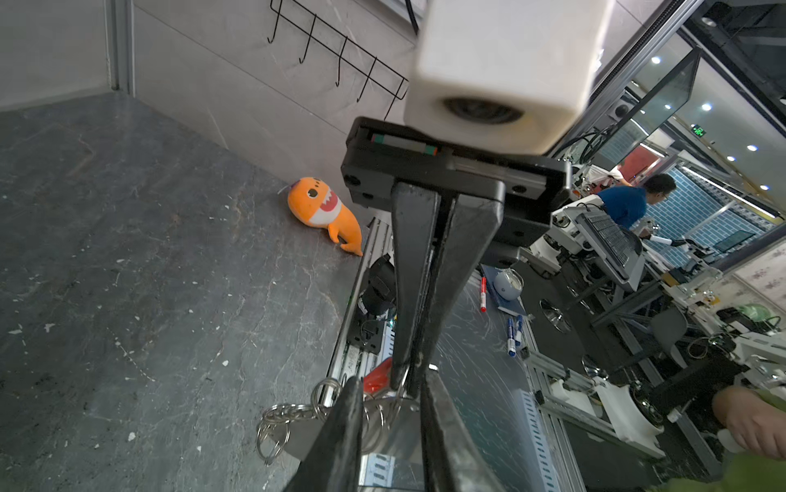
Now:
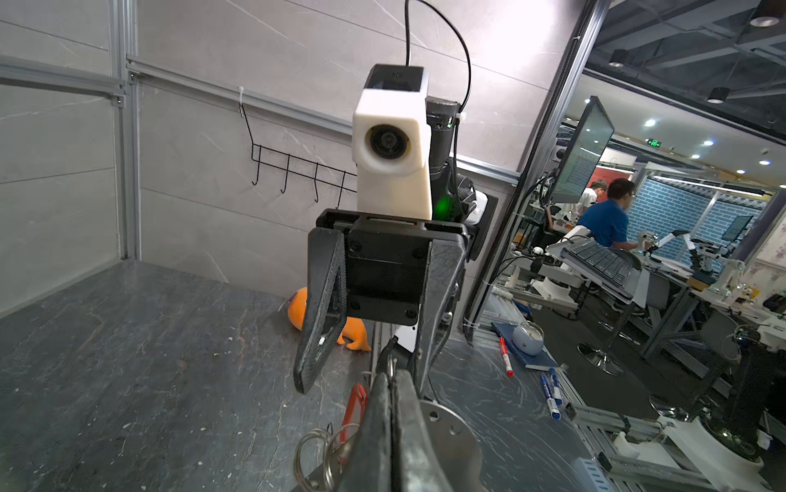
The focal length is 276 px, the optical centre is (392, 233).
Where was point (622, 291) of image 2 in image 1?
[620, 270]
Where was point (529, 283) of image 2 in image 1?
hidden
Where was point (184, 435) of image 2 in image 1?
[176, 283]
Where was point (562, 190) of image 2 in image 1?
[605, 154]
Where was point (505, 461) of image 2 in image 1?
[459, 376]
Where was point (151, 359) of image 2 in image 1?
[145, 205]
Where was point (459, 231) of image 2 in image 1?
moved
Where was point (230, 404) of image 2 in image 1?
[222, 268]
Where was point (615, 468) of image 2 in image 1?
[546, 404]
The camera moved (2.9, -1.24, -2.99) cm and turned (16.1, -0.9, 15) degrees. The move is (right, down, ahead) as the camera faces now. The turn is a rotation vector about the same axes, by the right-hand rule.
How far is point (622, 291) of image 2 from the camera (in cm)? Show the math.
Same point in image 1: (620, 270)
Lens distortion: small
With the camera's turn undone = (620, 270) rotated by (-16.1, 0.9, -15) degrees = (651, 287)
Disparity in x = 651 - 622 = 29 px
Pixels from centre = 651 - 392 = 259 px
Depth = (focal length · move right - pixels from centre · move ahead) / disparity = (276 · 2.9 - 259 · (-2.99)) / 29 = (800.4 - (-774.41)) / 29 = 1574.81 / 29 = 54.3 cm
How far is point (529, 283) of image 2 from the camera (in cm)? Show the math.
Same point in image 1: hidden, so can't triangulate
Depth ≈ 133.8 cm
